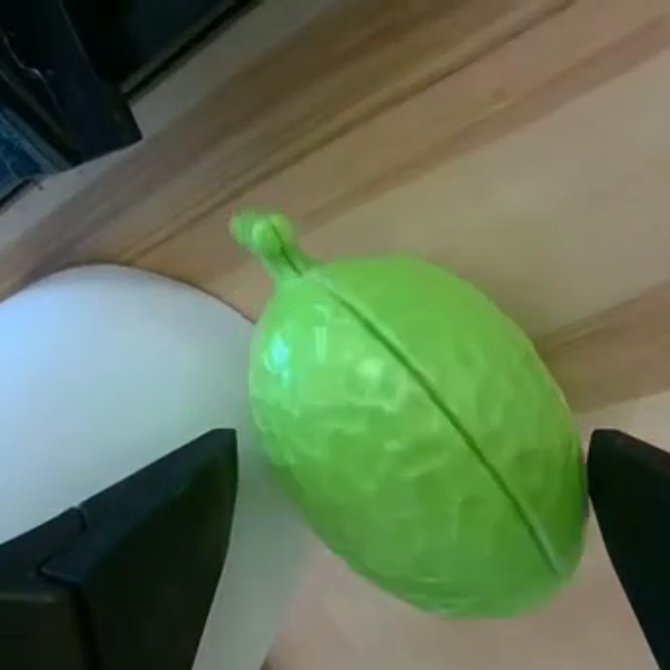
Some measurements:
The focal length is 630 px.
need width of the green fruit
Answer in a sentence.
The green fruit is approximately 2.0 inches in width.
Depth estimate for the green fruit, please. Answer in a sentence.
The distance from the camera to the green fruit is 3.5 inches.
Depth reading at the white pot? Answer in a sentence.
In this image, the depth of the white pot is roughly 3.9 inches.
